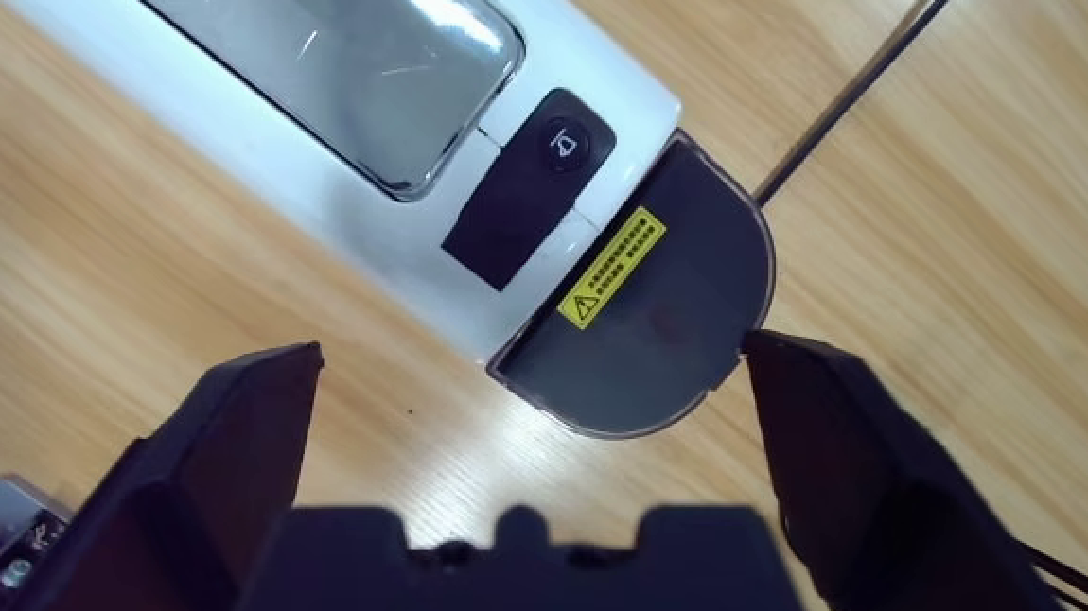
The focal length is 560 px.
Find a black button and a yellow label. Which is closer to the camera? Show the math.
Black button: at (566, 140), depth ≈ 13.6 cm
Yellow label: at (612, 267), depth ≈ 19.4 cm
Compare the depths: 13.6 < 19.4
Closer to the camera: black button
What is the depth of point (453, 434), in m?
0.375
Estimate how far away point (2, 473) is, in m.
0.366
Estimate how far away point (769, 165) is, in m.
0.352
